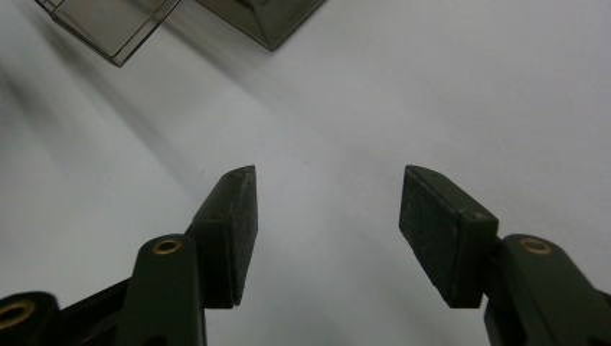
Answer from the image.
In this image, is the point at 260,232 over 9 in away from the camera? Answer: No.
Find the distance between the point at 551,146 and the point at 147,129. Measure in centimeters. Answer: 23.3 cm.
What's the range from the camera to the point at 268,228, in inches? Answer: 6.6 in.
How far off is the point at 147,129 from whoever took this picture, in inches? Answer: 8.2 in.
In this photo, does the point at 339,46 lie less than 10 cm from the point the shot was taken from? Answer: No.
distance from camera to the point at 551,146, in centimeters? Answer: 15.2 cm.
